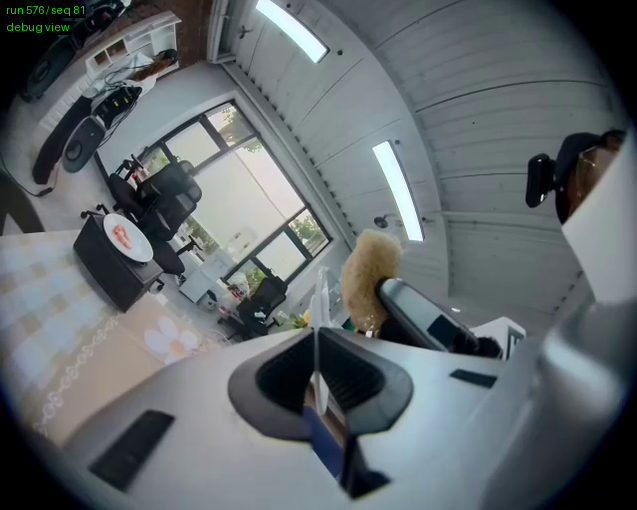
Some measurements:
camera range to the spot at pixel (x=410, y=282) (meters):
2.89
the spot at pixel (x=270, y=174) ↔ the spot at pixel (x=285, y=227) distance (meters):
1.05
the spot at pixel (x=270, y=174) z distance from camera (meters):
2.58
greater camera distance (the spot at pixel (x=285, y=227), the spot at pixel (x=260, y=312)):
spot at pixel (x=285, y=227)
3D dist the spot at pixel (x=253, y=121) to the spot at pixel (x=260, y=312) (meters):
3.30
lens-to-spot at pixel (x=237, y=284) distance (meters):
2.25
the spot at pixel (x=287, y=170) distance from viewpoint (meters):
2.64
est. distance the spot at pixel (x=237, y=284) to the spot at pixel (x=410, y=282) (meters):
3.35
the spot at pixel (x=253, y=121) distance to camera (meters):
2.08
